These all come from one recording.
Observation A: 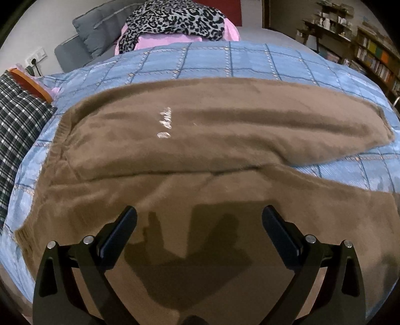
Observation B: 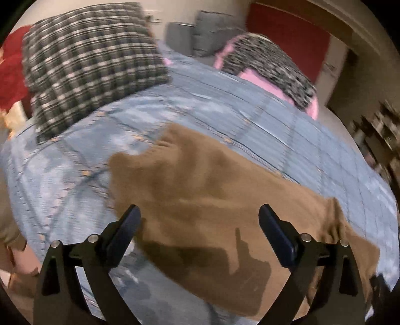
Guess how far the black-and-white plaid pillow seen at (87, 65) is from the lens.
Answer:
Roughly 21.9 centimeters.
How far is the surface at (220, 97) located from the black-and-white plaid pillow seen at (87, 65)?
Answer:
Close to 39.8 centimeters.
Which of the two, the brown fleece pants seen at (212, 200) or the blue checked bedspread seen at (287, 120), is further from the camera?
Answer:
I'd go with the blue checked bedspread.
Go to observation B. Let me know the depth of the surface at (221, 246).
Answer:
Roughly 15.9 centimeters from the viewpoint.
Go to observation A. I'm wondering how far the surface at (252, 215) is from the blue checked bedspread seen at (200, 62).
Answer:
Roughly 39.2 centimeters in a straight line.
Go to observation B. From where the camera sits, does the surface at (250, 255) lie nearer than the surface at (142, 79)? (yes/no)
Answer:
yes
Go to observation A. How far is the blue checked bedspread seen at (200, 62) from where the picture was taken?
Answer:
Close to 35.1 centimeters.
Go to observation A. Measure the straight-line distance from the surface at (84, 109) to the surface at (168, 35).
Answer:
About 70.3 centimeters apart.
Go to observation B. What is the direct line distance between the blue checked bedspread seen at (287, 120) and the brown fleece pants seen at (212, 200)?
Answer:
My estimate is 47.3 centimeters.
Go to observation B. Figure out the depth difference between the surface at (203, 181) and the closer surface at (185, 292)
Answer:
Just about 7.5 centimeters.
